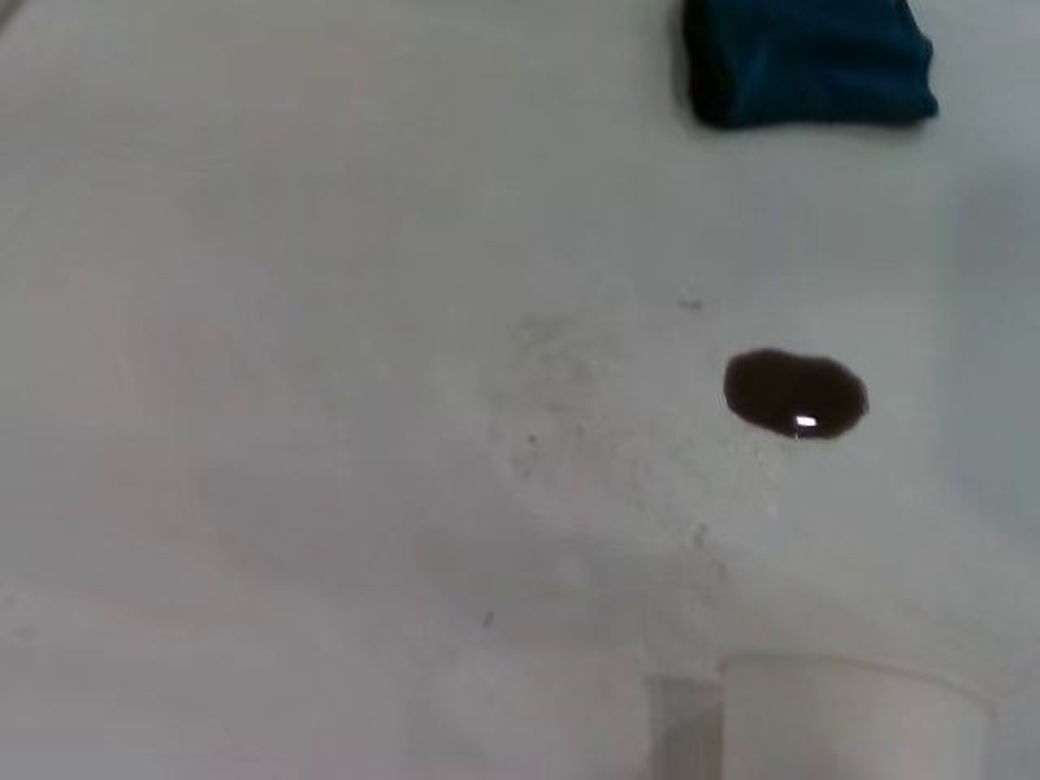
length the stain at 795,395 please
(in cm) 5.4 centimeters
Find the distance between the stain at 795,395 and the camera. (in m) 0.368 meters
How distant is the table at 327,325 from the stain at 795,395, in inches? 6.9 inches
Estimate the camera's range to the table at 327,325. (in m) 0.371 meters
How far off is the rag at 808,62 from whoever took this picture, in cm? 43.6 centimeters
